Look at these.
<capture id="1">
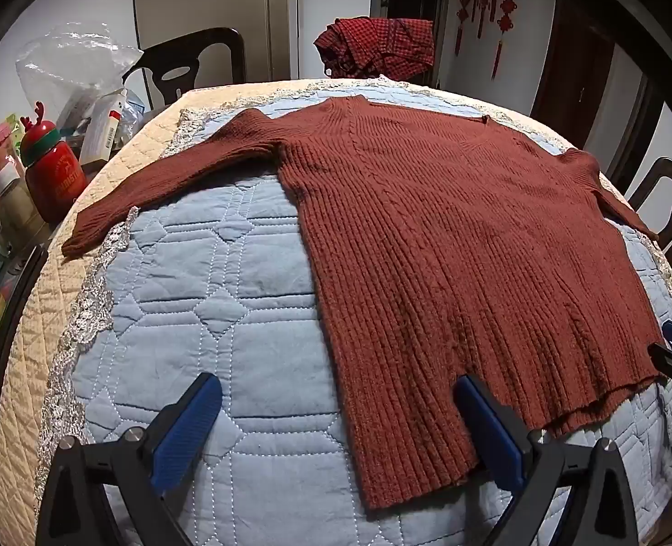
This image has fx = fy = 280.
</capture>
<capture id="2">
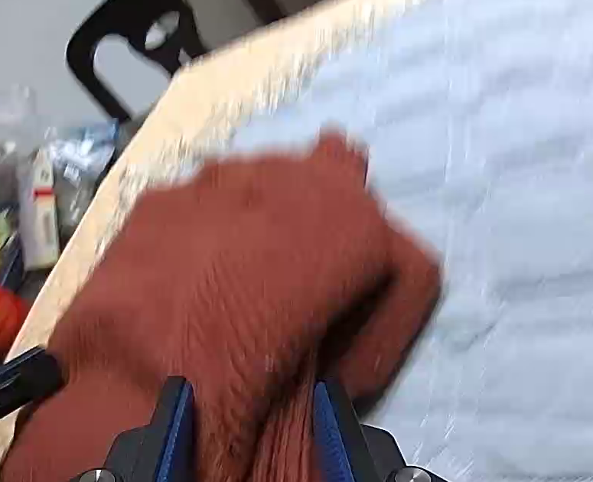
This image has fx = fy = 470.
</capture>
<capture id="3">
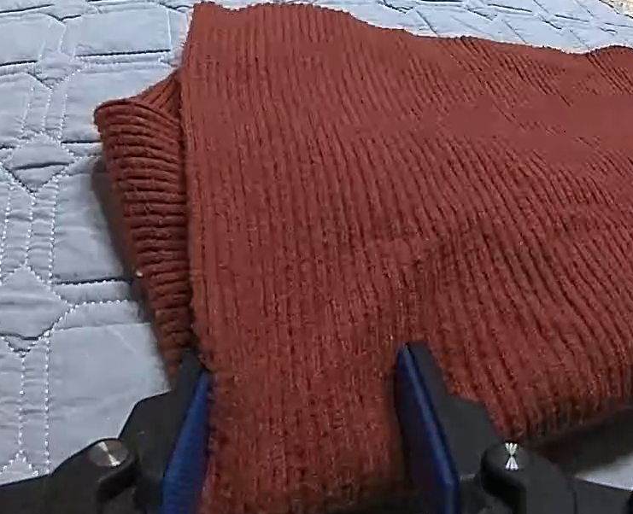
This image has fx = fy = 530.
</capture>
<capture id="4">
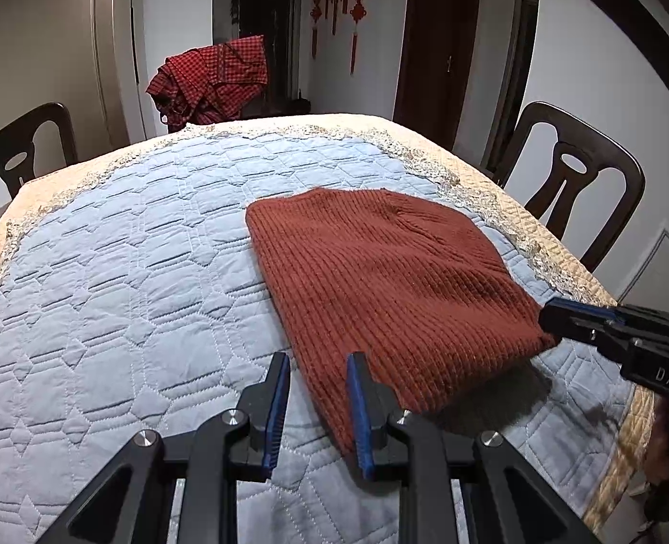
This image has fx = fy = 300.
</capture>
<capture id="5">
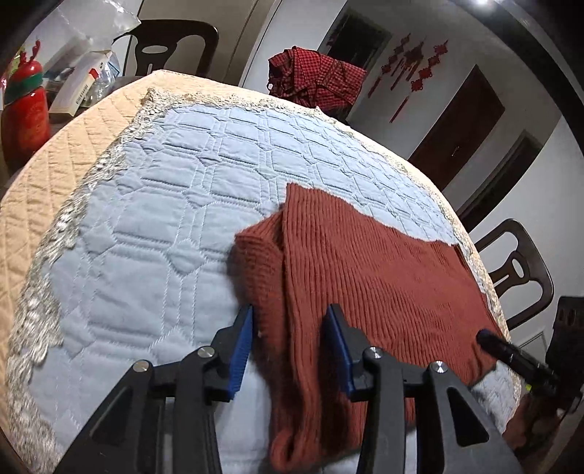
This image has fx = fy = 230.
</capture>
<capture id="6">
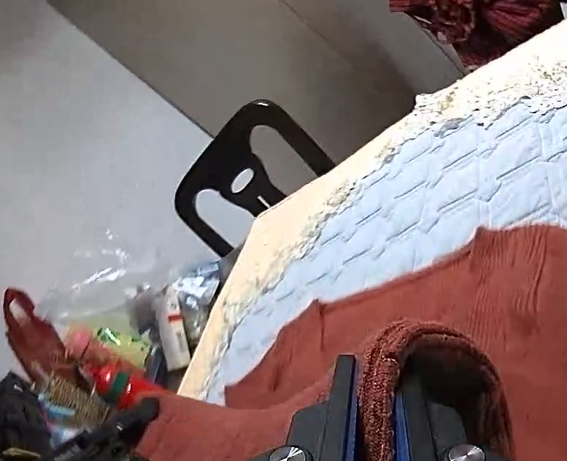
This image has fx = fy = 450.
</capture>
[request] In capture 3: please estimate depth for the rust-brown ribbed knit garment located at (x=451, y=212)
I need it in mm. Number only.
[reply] 151
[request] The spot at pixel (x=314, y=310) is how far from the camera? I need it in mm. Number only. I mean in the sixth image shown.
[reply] 413
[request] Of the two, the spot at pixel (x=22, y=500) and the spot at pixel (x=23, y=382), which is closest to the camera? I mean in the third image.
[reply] spot at pixel (x=22, y=500)
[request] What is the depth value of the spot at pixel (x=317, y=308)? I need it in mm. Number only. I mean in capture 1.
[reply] 133
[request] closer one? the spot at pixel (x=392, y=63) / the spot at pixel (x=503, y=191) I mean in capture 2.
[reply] spot at pixel (x=503, y=191)
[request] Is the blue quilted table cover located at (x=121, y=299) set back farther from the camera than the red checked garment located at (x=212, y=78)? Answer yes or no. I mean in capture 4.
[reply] No.
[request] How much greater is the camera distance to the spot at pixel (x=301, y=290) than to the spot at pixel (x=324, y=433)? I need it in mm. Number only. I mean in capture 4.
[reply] 27
